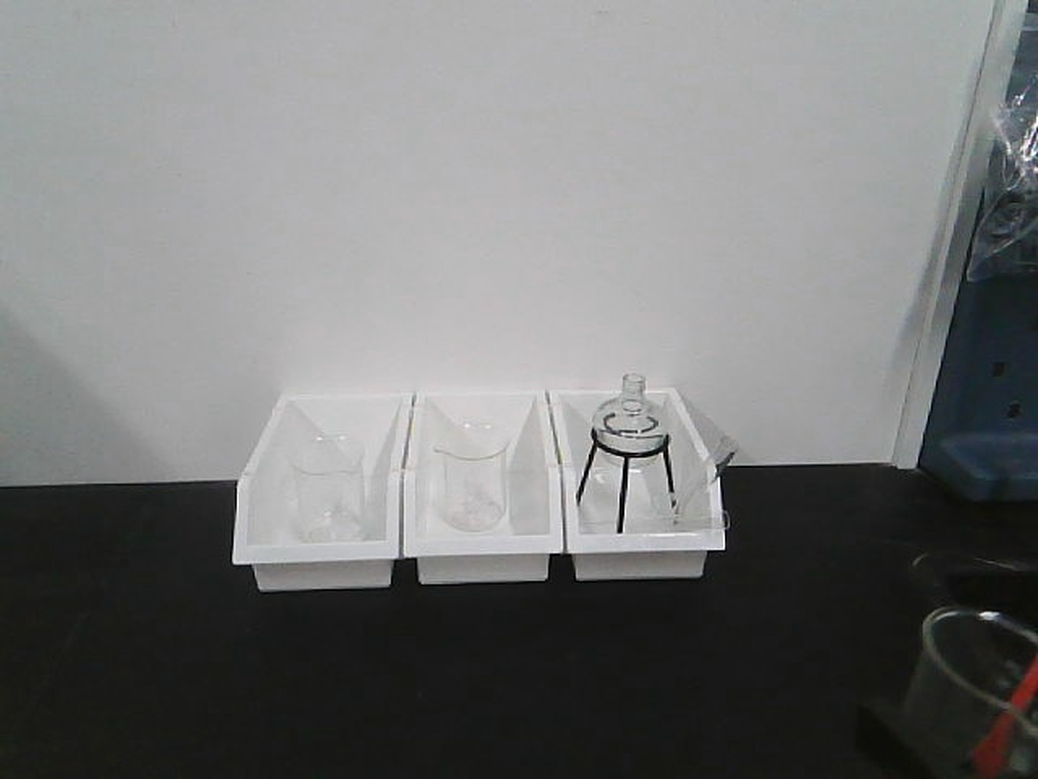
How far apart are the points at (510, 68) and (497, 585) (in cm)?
52.0
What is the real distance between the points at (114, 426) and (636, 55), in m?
0.725
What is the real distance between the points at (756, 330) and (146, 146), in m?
0.696
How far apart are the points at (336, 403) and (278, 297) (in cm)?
13.7
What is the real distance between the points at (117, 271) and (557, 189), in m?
0.489
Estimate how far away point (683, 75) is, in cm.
81.8
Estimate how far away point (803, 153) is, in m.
0.863
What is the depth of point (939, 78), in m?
0.830
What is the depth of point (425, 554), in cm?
76.6
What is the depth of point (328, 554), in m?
0.758
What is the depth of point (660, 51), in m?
0.808
